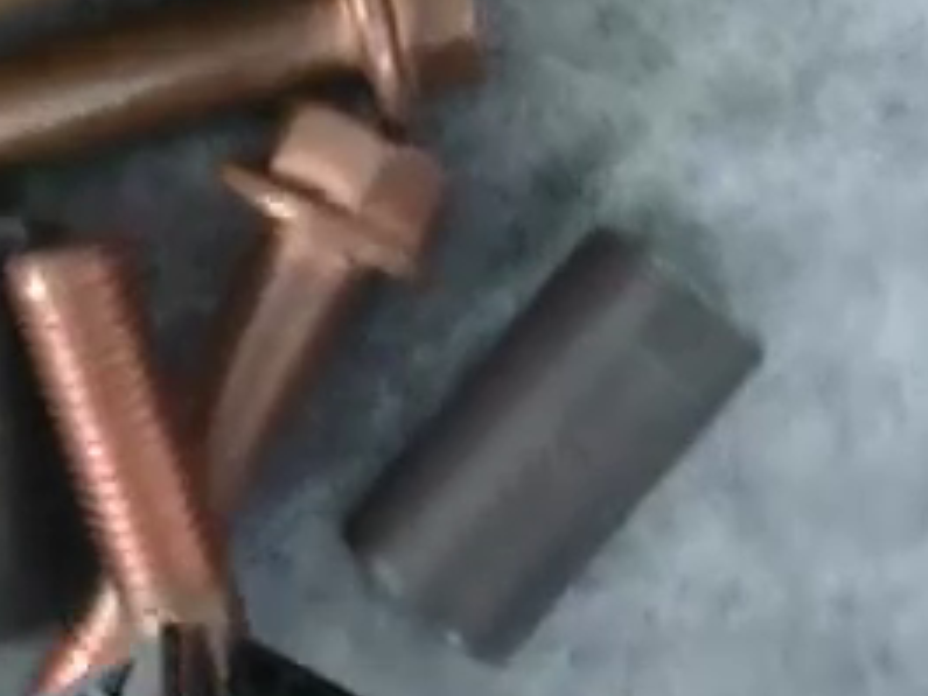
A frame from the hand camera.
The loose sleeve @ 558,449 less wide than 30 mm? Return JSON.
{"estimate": true}
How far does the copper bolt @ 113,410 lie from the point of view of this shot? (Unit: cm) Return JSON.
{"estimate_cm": 13.3}
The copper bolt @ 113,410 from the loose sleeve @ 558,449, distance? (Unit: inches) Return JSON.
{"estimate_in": 1.5}
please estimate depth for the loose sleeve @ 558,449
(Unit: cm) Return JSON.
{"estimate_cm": 14.0}
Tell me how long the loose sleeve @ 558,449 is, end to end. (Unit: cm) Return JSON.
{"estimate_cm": 3.8}
